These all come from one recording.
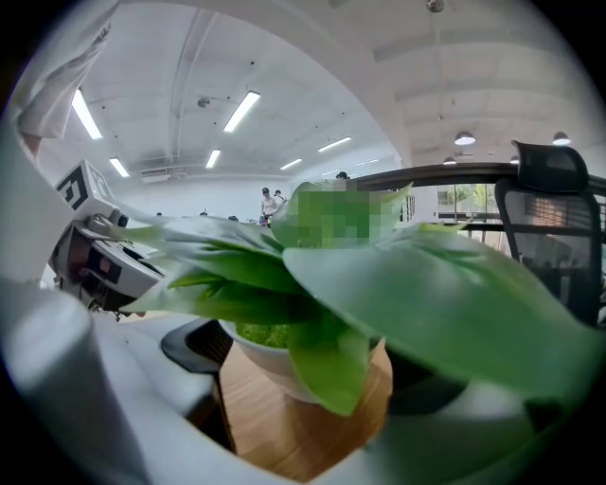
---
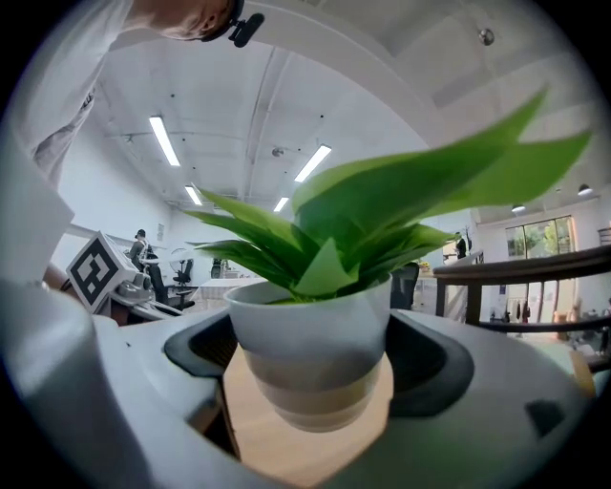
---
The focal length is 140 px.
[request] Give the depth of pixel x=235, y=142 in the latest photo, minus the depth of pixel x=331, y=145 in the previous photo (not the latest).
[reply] -1.58 m.
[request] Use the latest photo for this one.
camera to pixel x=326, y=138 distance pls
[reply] 2.76 m.
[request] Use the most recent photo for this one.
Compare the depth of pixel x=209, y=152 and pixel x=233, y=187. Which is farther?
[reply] Pixel x=233, y=187.
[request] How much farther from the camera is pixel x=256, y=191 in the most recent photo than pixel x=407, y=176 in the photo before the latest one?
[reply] 4.35 m.
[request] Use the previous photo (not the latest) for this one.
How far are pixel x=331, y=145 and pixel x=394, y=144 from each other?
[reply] 2.00 m.
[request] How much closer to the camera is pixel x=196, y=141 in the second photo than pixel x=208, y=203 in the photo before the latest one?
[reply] 2.64 m.
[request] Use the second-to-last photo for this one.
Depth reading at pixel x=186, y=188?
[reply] 4.09 m.
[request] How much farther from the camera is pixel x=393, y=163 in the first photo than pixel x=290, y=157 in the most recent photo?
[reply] 0.80 m.
